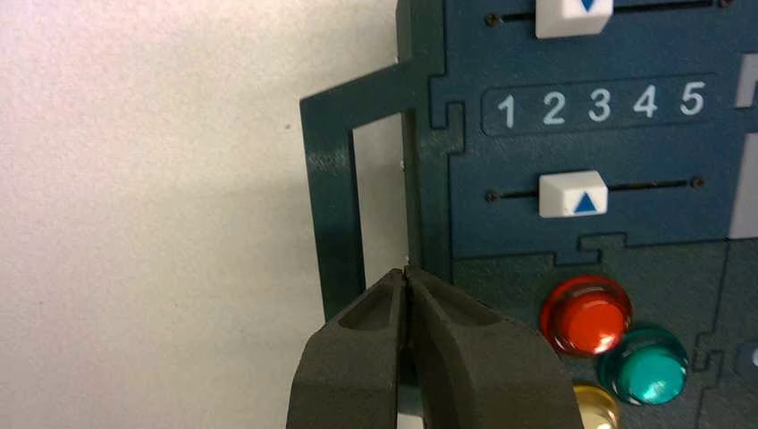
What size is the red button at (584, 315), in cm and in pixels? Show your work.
Physical size ≈ 3.1 cm
Edge pixels: (541, 315), (631, 315)
Size in pixels = 631 − 541 = 90 px
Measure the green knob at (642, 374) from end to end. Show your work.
Physical size ≈ 2.8 cm
Edge pixels: (642, 329), (642, 404)
Size in pixels = 404 − 329 = 75 px
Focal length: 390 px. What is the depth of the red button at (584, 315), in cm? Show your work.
Distance = focal length × physical size / size in pixels = 390 × 3.1 / 90 = 13.4 cm
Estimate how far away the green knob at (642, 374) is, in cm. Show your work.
Distance = focal length × physical size / size in pixels = 390 × 2.8 / 75 = 14.6 cm
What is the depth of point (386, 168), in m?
0.222
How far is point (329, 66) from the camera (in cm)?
20.7
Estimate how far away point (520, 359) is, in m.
0.074
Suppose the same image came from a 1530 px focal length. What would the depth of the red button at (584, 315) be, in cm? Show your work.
Distance = focal length × physical size / size in pixels = 1530 × 3.1 / 90 = 52.7 cm
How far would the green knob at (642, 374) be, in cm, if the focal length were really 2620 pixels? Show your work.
Distance = focal length × physical size / size in pixels = 2620 × 2.8 / 75 = 97.8 cm
